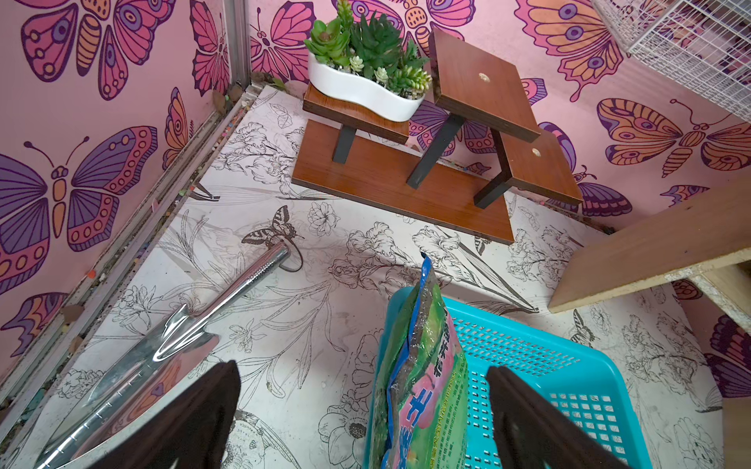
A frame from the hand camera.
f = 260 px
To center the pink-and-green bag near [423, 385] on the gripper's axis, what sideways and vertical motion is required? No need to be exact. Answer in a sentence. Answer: Move 45 millimeters right and 101 millimeters down to align with the pink-and-green bag near [423, 385].
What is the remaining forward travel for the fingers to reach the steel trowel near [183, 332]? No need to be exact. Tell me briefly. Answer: Around 161 millimeters to go.
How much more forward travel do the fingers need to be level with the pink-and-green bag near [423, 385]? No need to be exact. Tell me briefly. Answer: Roughly 65 millimeters ahead of the tips.
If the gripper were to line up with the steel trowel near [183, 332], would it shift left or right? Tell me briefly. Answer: Easy: left.
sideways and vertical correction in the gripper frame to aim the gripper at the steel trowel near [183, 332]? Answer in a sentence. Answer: Aligning the claw with the steel trowel near [183, 332] in gripper coordinates takes 210 millimeters left and 151 millimeters down.
